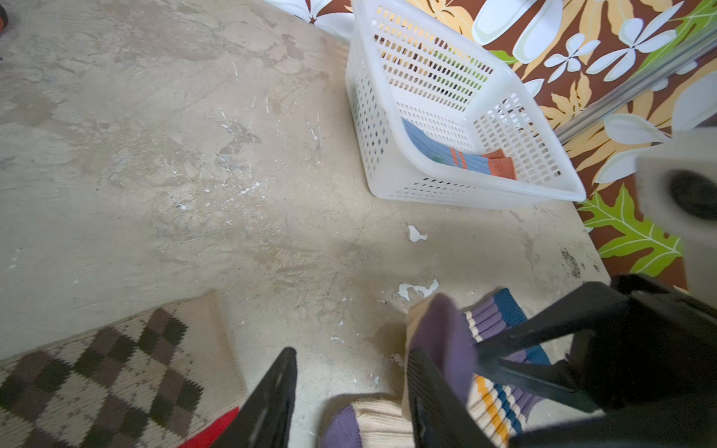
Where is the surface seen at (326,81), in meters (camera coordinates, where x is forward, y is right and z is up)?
(0.357, -0.042, 0.184)

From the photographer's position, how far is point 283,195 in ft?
0.818

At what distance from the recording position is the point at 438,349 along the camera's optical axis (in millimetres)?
127

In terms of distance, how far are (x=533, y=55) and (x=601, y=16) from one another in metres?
0.112

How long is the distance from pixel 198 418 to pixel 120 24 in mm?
331

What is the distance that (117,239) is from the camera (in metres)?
0.174

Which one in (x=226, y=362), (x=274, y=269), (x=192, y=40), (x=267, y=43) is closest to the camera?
(x=226, y=362)

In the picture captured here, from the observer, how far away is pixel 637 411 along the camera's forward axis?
85 mm

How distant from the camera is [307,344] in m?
0.204

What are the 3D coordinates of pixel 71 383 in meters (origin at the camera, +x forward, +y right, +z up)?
(0.135, -0.153, -0.082)

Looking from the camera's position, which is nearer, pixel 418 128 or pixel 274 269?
pixel 274 269

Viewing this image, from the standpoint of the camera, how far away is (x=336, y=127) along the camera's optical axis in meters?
0.325

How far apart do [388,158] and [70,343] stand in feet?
0.814

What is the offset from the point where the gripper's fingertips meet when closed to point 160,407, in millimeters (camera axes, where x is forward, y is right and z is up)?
(48, -112, -50)

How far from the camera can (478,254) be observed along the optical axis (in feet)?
1.177

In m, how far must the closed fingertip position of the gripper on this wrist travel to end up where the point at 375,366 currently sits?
0.147

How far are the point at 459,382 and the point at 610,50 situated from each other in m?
0.763

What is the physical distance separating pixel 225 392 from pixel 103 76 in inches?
10.28

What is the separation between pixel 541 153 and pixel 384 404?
0.414 m

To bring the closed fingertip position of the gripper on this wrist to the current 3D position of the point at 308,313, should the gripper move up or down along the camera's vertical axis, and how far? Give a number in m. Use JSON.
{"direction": "down", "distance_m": 0.024}

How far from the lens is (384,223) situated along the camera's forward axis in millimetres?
297

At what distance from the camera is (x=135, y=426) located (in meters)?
0.137

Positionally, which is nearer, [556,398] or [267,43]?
[556,398]

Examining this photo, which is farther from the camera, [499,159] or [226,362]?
[499,159]

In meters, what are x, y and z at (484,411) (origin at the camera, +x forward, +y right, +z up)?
(0.252, 0.129, -0.180)

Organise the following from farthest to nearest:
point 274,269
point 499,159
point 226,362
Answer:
point 499,159 > point 274,269 > point 226,362

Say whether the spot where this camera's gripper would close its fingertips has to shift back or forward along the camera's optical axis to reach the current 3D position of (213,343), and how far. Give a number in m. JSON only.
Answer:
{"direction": "forward", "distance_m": 0.073}
